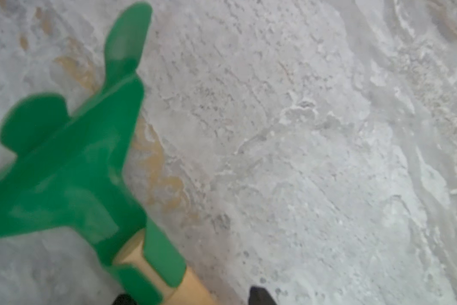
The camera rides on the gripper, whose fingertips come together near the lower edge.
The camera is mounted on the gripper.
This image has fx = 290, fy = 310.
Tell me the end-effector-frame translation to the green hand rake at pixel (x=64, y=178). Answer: 4.0 cm to the left; 3.6 cm up; 1.3 cm forward
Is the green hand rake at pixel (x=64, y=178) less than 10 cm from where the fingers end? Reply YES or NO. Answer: YES
